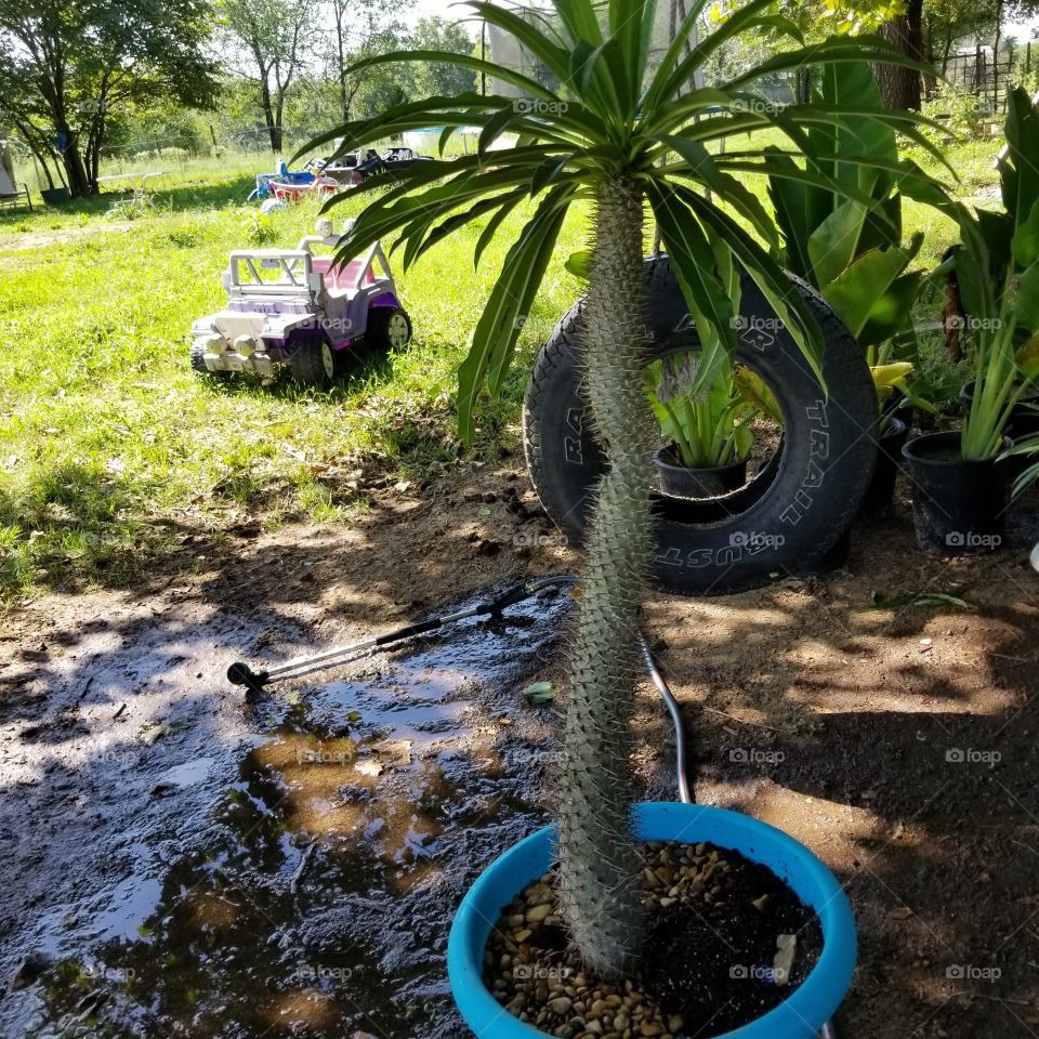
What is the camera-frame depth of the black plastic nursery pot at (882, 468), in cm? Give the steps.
Opposite edges: (896, 417), (870, 520)
Actual span across the view: about 41.7 cm
Span in the image = sqrt((896 - 870)^2 + (520 - 417)^2) = 106 px
Focal length: about 960 px
Distance = focal length * actual span / span in the image = 960 * 41.7 / 106 = 377.7 cm
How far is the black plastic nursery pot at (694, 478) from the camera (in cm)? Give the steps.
Opposite edges: (653, 461), (746, 480)
Actual span across the view: about 38.4 cm
Span in the image = sqrt((746 - 653)^2 + (480 - 461)^2) = 95 px
Distance = focal length * actual span / span in the image = 960 * 38.4 / 95 = 388.0 cm
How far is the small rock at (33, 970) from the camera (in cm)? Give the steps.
Opposite edges: (11, 988), (45, 955)
Actual span across the view: about 10.9 cm
Span in the image = sqrt((45 - 11)^2 + (988 - 955)^2) = 47 px
Distance = focal length * actual span / span in the image = 960 * 10.9 / 47 = 222.6 cm
